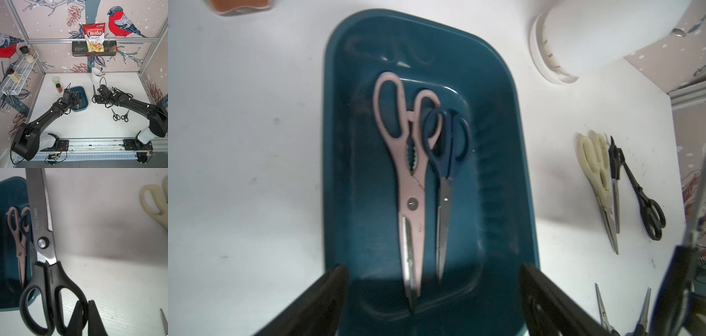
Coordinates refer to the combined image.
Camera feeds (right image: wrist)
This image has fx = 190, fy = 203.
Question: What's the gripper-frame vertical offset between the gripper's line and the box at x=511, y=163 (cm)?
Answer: up by 0.7 centimeters

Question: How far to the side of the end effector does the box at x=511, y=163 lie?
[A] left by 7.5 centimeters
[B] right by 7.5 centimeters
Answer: [B]

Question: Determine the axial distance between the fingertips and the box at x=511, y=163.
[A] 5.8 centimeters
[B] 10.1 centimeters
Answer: [B]

